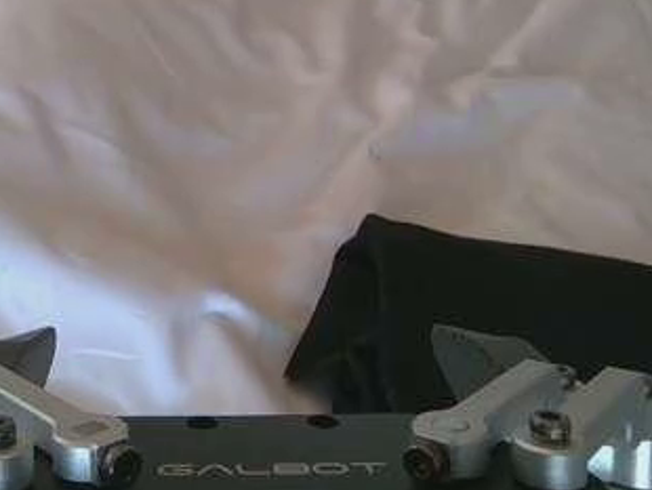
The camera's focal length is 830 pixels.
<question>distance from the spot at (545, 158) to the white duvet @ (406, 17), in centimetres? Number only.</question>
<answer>19.8</answer>
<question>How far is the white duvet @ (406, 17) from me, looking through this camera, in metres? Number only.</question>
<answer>0.627</answer>
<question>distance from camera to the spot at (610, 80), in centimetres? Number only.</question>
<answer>58.1</answer>
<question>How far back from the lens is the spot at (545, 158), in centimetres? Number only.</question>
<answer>48.3</answer>
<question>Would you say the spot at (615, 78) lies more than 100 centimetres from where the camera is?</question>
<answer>no</answer>
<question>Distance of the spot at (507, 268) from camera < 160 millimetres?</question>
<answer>no</answer>
